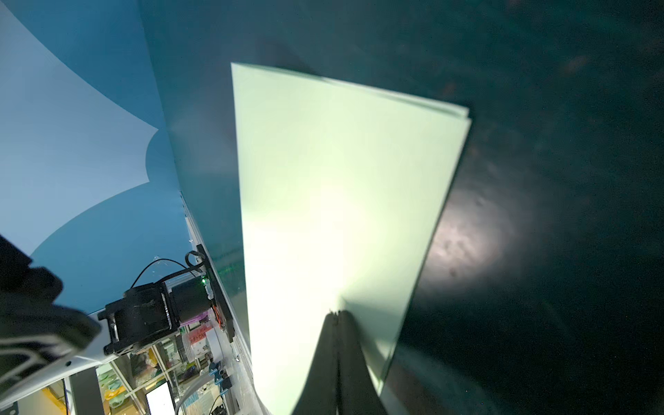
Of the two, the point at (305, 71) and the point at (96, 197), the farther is the point at (96, 197).
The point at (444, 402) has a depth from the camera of 6.5 cm.
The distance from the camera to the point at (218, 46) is 13.2 cm.
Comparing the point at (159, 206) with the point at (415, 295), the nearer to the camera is the point at (415, 295).
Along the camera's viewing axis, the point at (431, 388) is 6.7 cm out.
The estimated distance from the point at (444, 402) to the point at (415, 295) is 3.0 cm.
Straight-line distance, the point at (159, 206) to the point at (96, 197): 11.9 cm.
